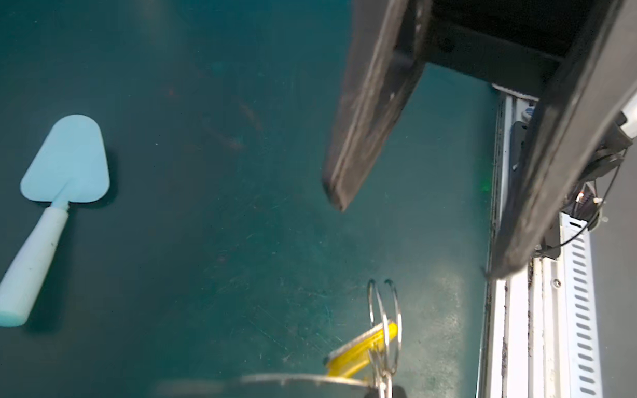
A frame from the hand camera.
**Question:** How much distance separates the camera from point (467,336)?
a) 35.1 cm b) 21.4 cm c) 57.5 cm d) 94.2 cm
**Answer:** a

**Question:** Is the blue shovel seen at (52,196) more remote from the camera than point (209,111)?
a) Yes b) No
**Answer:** b

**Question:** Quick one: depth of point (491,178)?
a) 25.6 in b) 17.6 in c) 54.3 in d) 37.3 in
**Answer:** b

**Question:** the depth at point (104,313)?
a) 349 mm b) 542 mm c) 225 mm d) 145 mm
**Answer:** a

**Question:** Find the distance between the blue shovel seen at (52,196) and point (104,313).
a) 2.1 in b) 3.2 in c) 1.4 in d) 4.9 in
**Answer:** d

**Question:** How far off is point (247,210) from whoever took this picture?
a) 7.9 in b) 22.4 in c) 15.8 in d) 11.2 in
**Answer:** c

